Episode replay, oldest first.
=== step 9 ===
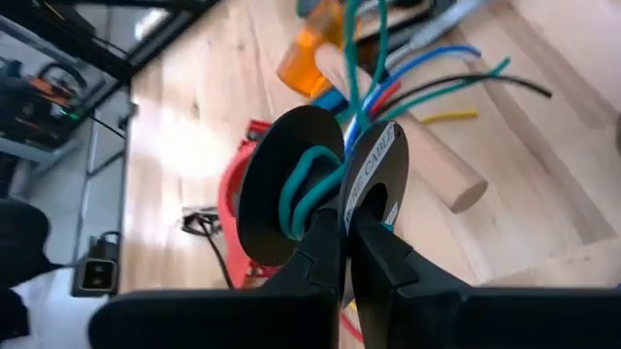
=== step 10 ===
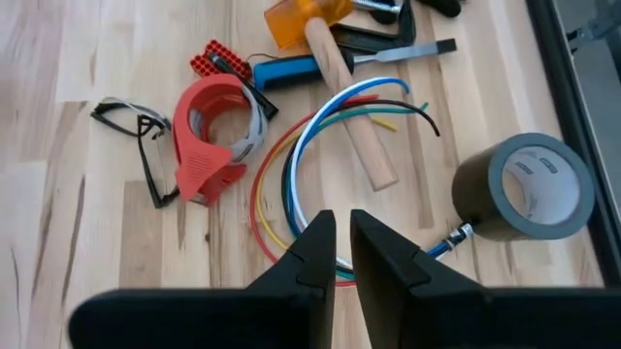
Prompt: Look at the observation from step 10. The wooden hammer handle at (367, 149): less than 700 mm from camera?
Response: Yes.

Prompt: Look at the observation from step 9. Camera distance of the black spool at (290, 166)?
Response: 128 mm or so.

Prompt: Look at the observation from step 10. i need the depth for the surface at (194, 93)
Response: Estimated at 323 mm.

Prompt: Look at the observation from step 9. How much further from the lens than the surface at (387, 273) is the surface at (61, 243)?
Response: Roughly 2287 mm.

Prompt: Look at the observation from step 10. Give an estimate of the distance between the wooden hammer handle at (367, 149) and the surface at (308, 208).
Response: Just about 101 mm.

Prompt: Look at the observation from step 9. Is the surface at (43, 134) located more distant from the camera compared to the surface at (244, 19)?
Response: Yes.

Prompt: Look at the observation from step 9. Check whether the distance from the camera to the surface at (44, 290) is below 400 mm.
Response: No.

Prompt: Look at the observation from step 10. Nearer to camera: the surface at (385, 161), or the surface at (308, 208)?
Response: The surface at (385, 161) is the nearer one.

